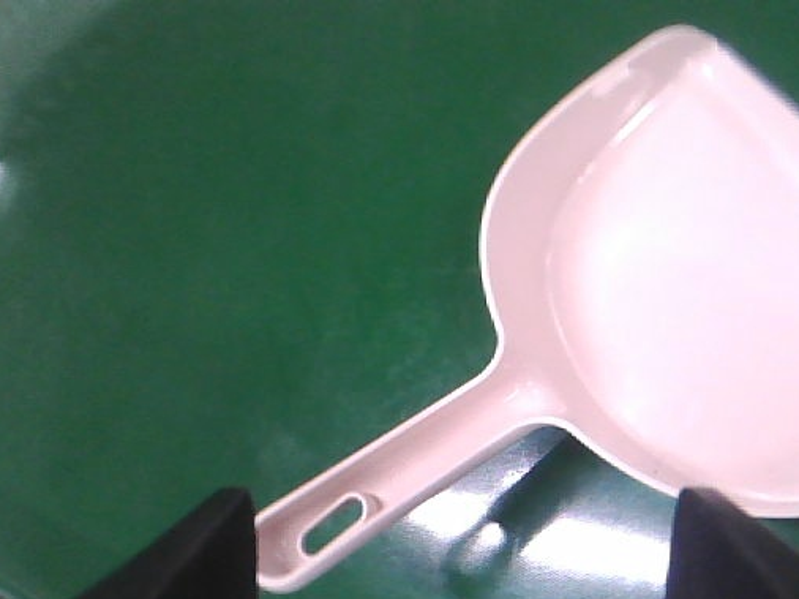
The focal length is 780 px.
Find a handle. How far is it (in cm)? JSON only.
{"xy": [384, 481], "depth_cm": 29.6}
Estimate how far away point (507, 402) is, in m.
0.30
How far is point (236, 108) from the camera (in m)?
0.50
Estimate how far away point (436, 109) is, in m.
0.44
